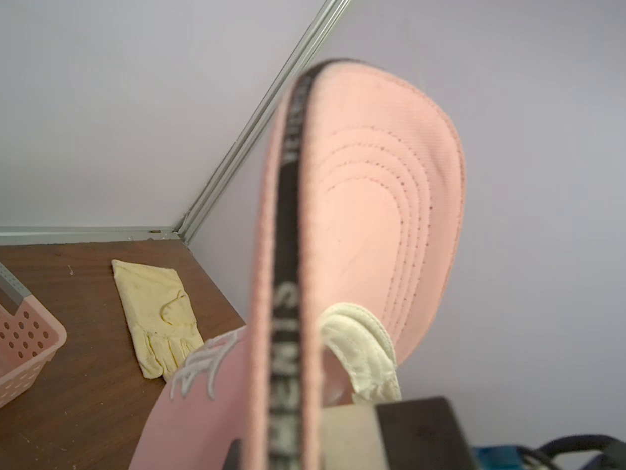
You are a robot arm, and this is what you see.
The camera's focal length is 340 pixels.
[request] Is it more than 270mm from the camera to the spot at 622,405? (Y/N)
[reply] Y
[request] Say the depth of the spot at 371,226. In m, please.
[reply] I'd estimate 0.122m.
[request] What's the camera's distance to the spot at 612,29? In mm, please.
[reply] I'd say 539mm.
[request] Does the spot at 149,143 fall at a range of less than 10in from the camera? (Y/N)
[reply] N
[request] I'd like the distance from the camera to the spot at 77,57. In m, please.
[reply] The camera is 0.373m from the spot at 77,57.
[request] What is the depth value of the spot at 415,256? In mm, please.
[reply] About 149mm.
